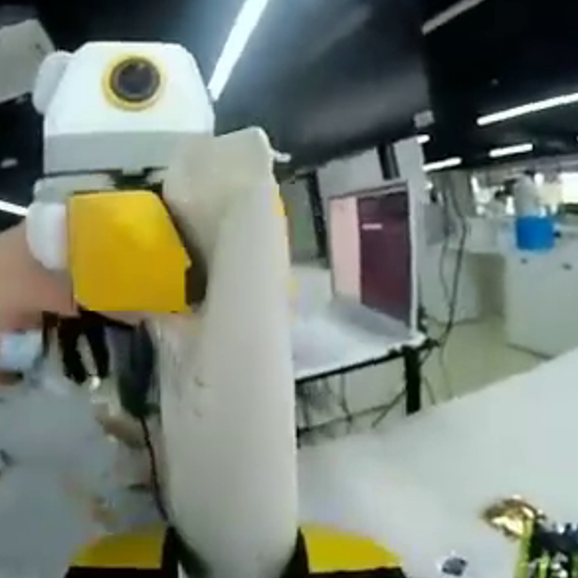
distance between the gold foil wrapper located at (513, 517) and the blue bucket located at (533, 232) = 284 centimeters
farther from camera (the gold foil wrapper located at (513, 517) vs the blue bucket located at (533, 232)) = the blue bucket
